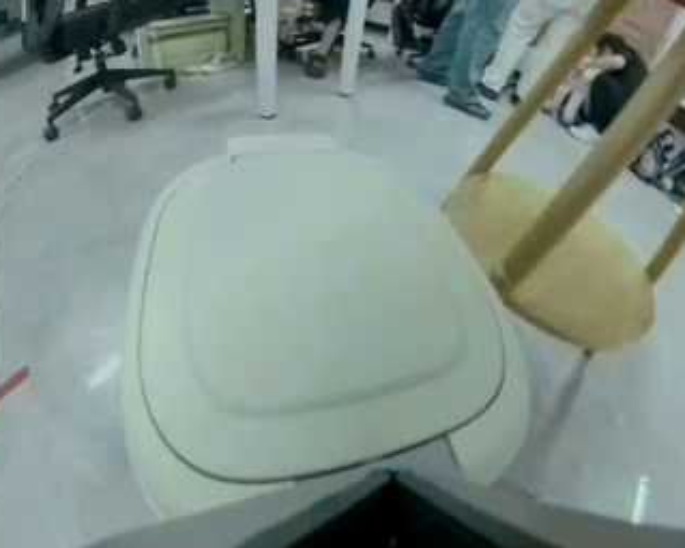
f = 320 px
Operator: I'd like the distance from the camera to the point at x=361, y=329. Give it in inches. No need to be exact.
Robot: 6
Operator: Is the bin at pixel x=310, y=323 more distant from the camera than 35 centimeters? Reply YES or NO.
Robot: NO.
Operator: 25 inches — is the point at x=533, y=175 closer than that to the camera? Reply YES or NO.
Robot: NO.
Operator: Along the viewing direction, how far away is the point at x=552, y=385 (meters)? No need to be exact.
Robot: 0.58
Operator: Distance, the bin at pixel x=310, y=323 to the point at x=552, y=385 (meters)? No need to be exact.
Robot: 0.66
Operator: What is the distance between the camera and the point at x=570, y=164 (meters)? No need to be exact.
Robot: 1.46
